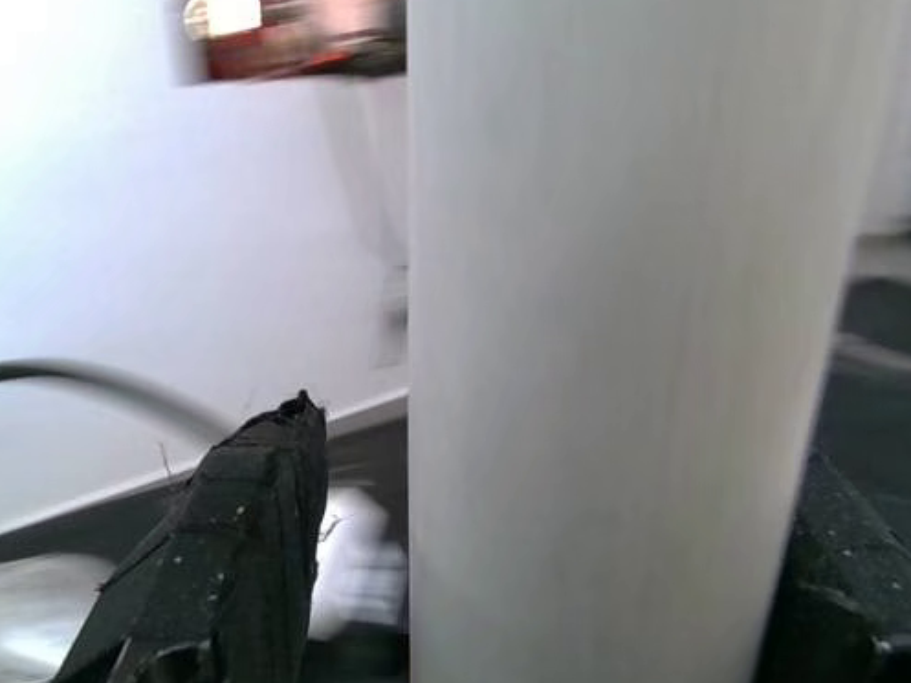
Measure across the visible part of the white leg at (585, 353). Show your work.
True size ≈ 3.5 cm
Endpoints: (409, 353), (829, 353)
Size in the image = 829 - 409 = 420 px
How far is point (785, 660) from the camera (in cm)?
6.7
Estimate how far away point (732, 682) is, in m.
0.068
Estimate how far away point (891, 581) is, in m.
0.063
